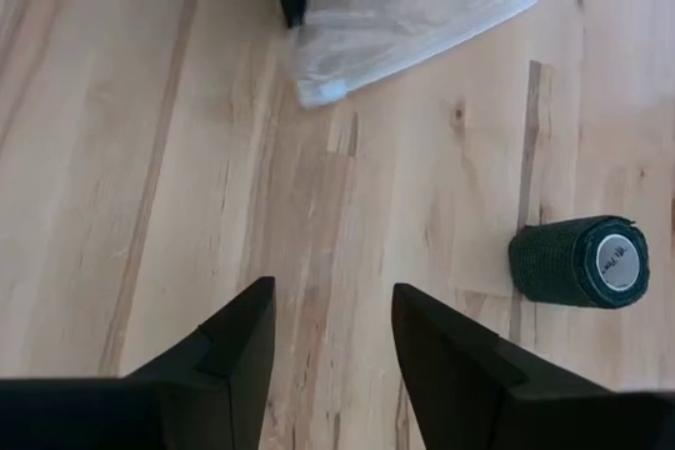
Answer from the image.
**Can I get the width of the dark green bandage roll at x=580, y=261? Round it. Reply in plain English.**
Best guess: 5 cm.

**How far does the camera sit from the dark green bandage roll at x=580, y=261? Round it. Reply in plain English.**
Close to 21 cm.

